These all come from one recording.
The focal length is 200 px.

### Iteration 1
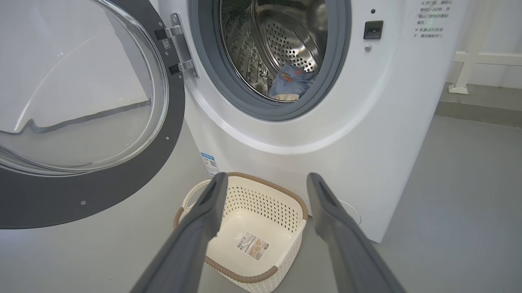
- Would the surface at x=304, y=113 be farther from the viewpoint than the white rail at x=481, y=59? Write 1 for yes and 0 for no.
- 0
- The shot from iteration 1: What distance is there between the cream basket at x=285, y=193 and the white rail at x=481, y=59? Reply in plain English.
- That's roughly 0.934 m.

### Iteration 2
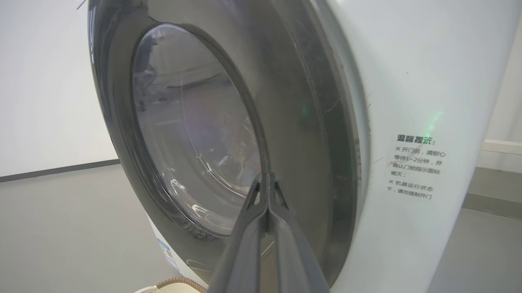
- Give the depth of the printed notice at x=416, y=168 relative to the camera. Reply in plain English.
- About 0.129 m from the camera.
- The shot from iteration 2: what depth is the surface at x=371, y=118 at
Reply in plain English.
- Its depth is about 0.135 m.
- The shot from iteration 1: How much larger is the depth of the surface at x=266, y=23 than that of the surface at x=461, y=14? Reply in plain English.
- By about 0.444 m.

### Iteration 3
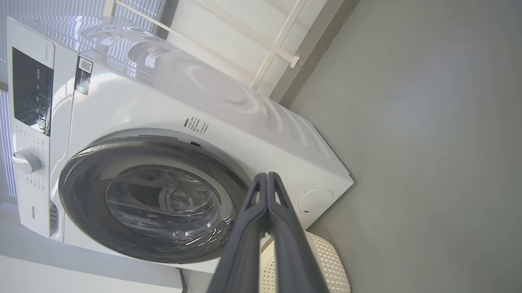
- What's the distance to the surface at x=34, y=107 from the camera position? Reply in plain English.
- 0.301 m.
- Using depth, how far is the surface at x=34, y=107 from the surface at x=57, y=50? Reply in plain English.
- It's about 0.105 m.
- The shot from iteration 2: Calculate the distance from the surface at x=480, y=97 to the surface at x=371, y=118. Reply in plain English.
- Just about 0.054 m.
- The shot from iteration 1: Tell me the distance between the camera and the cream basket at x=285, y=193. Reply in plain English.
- Maybe 0.479 m.
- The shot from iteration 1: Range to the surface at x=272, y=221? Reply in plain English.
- Maybe 0.559 m.
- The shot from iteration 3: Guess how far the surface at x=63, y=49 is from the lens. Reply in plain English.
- The camera is 0.277 m from the surface at x=63, y=49.
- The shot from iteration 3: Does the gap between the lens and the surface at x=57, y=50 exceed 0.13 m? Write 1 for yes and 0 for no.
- 1
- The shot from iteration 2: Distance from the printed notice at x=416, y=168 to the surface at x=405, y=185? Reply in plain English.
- It's about 0.015 m.
